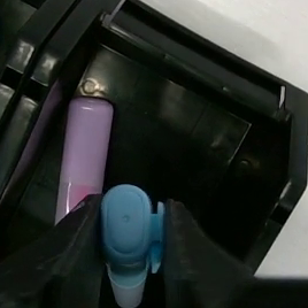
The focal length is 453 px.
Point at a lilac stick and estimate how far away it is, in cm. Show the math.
Location: (85, 155)
Endpoints: (62, 158), (106, 163)
Apparent size = √((106 - 62)² + (163 - 158)²) = 44 px
Physical size ≈ 2.3 cm
Distance = focal length · physical size / apparent size = 453 · 2.3 / 44 = 23.7 cm
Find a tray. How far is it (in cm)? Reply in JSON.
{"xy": [186, 68], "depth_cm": 21.1}
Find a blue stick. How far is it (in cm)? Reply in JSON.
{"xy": [130, 251], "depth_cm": 12.8}
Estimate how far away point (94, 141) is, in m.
0.237
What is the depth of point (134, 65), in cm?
24.8
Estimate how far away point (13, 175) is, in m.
0.184
